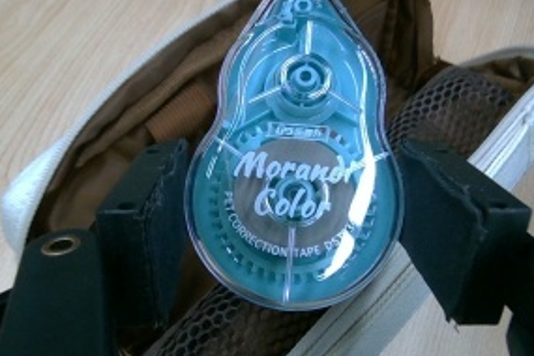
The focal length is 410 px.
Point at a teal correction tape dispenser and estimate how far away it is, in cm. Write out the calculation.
Pixel: (293, 195)
Edge pixels: (260, 304), (352, 22)
Size in pixels = sqrt((352 - 260)^2 + (304 - 22)^2) = 297 px
Real size: about 7.0 cm
Distance = focal length * real size / size in pixels = 410 * 7.0 / 297 = 9.7 cm
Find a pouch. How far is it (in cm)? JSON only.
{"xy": [480, 105], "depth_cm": 16.9}
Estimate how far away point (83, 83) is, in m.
0.26
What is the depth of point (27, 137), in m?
0.24
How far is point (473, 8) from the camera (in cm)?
28.9
